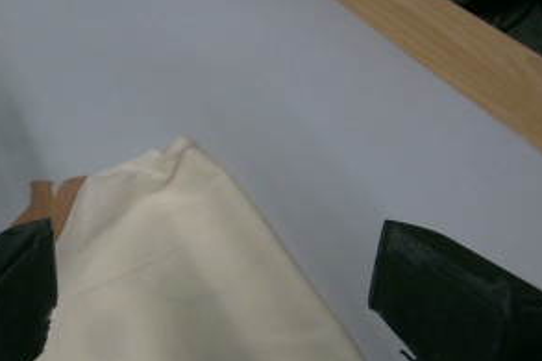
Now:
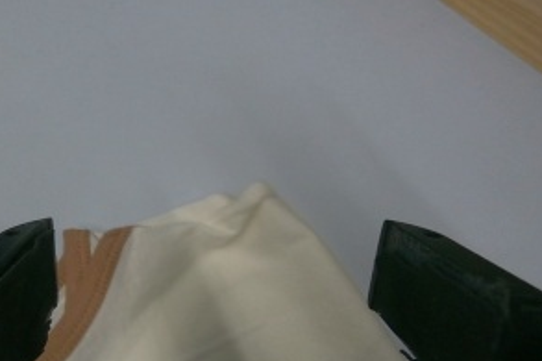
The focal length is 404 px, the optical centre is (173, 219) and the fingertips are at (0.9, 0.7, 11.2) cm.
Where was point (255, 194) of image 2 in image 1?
[180, 145]
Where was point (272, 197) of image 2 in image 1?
[195, 147]
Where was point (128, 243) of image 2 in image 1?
[82, 188]
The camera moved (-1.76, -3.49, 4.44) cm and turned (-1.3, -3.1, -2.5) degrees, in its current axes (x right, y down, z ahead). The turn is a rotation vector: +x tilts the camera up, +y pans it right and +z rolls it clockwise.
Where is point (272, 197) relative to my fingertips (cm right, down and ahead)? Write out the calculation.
Same point in image 1: (195, 147)
Lens distortion: small
With the camera's turn undone = (195, 147) rotated by (1.3, 3.1, 2.5) degrees = (221, 139)
Shift in y = 139 − 197 = -58 px
Pixels from centre = 139 − 219 = -80 px
Depth = (focal length × move down − pixels from centre × move ahead) ÷ shift = (404 × (-3.49) − (-80) × 4.44) ÷ (-58) = (-1409.96 − (-355.2)) ÷ (-58) = -1054.76 ÷ (-58) = 18.2 cm
Right of the camera = (x − centre x) × depth ÷ focal length = (272 − 173) × 18.2 ÷ 404 = 4.5 cm
Down from the camera = (y − centre y) × depth ÷ focal length = (197 − 219) × 18.2 ÷ 404 = -1.0 cm
Offset = (right, down, depth) − fingertips = (4.5, -1.0, 18.2) − (0.9, 0.7, 11.2) = (3.6, -1.7, 7.0) cm
Between the fingers? no
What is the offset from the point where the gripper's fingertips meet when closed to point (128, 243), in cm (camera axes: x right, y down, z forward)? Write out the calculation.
Same point in image 1: (82, 188)
Lens distortion: small
With the camera's turn undone = (82, 188) rotated by (1.3, 3.1, 2.5) degrees = (106, 176)
Shift in y = 176 − 243 = -67 px
Pixels from centre = 176 − 219 = -43 px
Depth = (focal length × move down − pixels from centre × move ahead) ÷ shift = (404 × (-3.49) − (-43) × 4.44) ÷ (-67) = (-1409.96 − (-190.92)) ÷ (-67) = -1219.04 ÷ (-67) = 18.2 cm
Right of the camera = (x − centre x) × depth ÷ focal length = (128 − 173) × 18.2 ÷ 404 = -2.0 cm
Down from the camera = (y − centre y) × depth ÷ focal length = (243 − 219) × 18.2 ÷ 404 = 1.1 cm
Offset = (right, down, depth) − fingertips = (-2.0, 1.1, 18.2) − (0.9, 0.7, 11.2) = (-2.9, 0.4, 7.0) cm
Between the fingers? no
